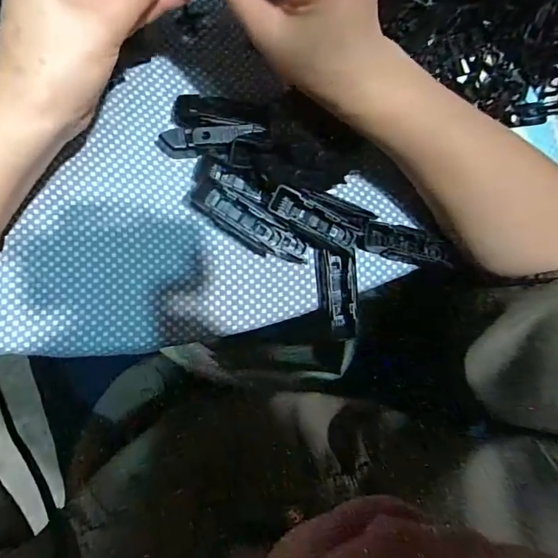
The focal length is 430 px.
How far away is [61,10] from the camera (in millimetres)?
171

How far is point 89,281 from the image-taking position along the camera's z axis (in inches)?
10.57

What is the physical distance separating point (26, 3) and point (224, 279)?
183 mm

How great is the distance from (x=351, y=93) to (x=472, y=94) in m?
0.15

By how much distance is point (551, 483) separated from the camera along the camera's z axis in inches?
8.64

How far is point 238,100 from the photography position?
29.3 cm

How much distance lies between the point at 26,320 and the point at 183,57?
0.21m

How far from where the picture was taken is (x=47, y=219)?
0.26 metres

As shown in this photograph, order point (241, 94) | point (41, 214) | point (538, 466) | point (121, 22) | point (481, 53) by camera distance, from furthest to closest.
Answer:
point (481, 53), point (241, 94), point (41, 214), point (538, 466), point (121, 22)

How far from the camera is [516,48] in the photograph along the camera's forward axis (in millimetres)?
332

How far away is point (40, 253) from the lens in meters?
0.26

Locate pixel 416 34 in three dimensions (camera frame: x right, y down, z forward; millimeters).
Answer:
(96, -175, 310)

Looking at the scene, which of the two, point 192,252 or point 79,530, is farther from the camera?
point 192,252

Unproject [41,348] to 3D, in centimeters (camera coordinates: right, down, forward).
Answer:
(-15.1, 4.3, 26.2)

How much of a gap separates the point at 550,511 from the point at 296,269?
17.7 centimetres

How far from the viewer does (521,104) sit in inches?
13.24

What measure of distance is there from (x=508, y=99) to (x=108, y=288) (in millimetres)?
317

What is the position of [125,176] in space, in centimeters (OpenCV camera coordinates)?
(-10.3, -6.9, 27.6)

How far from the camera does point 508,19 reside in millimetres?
324

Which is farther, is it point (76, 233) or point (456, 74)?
point (456, 74)

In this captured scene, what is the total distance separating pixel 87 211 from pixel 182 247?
0.07m

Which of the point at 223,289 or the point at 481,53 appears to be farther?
the point at 481,53

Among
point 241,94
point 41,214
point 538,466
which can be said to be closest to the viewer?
point 538,466
